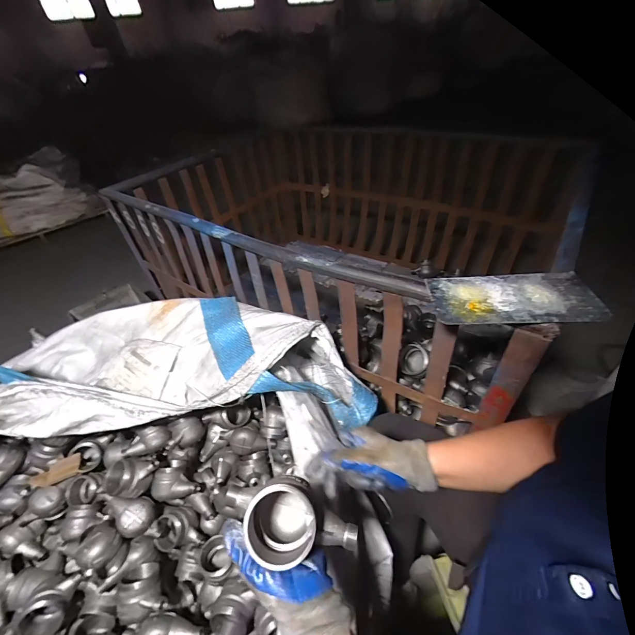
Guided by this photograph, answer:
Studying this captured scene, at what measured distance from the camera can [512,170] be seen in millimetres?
1128

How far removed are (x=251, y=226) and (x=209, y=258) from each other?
89.9cm

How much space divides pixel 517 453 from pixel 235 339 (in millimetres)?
627

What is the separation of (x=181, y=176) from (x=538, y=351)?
141.9 cm

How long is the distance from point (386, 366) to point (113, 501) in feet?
2.422

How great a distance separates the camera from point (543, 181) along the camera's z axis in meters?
1.130

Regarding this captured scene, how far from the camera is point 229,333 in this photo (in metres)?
0.807

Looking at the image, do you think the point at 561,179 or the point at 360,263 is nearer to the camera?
the point at 561,179

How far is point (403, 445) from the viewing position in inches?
15.66

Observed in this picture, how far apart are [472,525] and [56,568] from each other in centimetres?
96.1

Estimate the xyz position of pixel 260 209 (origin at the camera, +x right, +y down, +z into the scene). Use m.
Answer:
(-0.328, -0.624, 1.794)

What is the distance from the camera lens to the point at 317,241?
200.9 cm

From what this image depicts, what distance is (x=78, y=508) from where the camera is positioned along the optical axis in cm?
83.1

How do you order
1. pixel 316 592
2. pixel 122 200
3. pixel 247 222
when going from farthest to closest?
pixel 247 222 → pixel 122 200 → pixel 316 592

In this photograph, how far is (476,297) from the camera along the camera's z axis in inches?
19.45

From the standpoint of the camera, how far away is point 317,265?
2.079ft

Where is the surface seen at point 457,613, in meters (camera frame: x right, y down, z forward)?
(0.199, 0.421, 0.441)

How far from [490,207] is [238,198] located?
1.207m

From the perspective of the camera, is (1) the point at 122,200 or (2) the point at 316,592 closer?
(2) the point at 316,592

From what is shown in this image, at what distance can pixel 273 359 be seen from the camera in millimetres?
687

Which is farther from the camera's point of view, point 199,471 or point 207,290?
point 207,290

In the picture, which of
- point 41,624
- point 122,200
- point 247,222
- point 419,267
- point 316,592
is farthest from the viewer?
point 247,222

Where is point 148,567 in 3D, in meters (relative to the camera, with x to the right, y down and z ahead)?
(-0.388, 0.575, 0.713)
